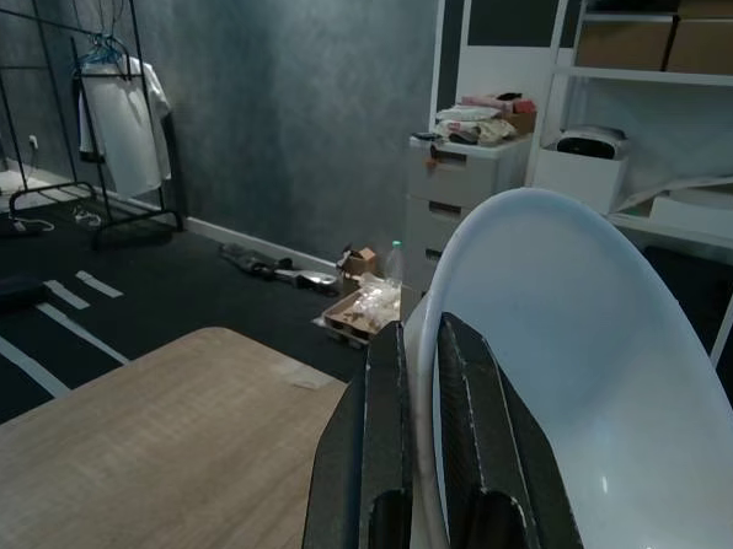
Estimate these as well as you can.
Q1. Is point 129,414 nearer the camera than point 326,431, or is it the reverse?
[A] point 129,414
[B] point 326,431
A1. B

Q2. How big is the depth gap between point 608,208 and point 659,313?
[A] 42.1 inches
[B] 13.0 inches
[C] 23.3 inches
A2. A

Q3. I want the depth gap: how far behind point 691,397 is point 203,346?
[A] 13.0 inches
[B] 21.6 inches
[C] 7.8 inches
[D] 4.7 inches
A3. A

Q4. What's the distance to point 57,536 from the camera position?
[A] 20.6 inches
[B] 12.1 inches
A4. B

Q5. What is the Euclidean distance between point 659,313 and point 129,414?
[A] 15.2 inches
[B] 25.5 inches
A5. A

